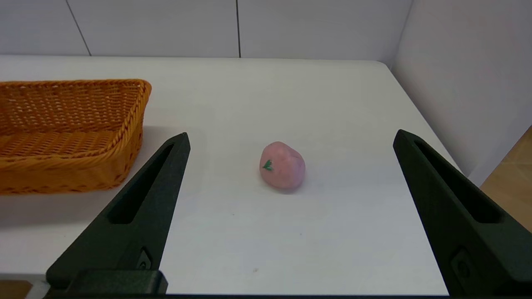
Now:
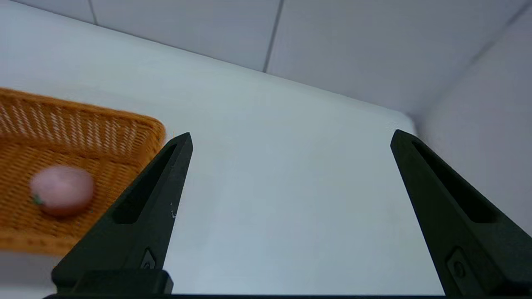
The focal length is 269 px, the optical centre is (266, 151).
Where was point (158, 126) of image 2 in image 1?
[144, 83]
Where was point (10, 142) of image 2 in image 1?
[22, 132]
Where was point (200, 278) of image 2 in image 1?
[201, 194]
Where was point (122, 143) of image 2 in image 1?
[116, 109]
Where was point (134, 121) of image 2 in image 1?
[124, 84]
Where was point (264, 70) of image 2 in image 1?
[239, 56]
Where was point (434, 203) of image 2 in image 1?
on the gripper
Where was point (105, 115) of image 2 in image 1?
[98, 84]
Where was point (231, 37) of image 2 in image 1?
[203, 32]
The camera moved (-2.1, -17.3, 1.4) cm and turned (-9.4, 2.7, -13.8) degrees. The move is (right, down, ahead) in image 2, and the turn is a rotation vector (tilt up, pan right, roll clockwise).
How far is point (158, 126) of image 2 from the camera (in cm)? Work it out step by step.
Same point in image 1: (144, 83)
Lens distortion: small
With the camera's turn undone = (144, 83) rotated by (9.4, -2.7, 13.8) degrees = (147, 0)
Parallax in y = 0 − 126 = -126 px
Pixels from centre = 0 − 151 = -151 px
Depth = (focal length × move down − pixels from centre × move ahead) / parallax = (269 × (-17.3) − (-151) × 1.4) / (-126) = (-4653.7 − (-211.4)) / (-126) = -4442.3 / (-126) = 35.3 cm
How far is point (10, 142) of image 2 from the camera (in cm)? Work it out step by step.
Same point in image 1: (22, 132)
Lens distortion: small
With the camera's turn undone = (22, 132) rotated by (9.4, -2.7, 13.8) degrees = (4, 20)
Parallax in y = 20 − 142 = -122 px
Pixels from centre = 20 − 151 = -131 px
Depth = (focal length × move down − pixels from centre × move ahead) / parallax = (269 × (-17.3) − (-131) × 1.4) / (-122) = (-4653.7 − (-183.4)) / (-122) = -4470.3 / (-122) = 36.6 cm
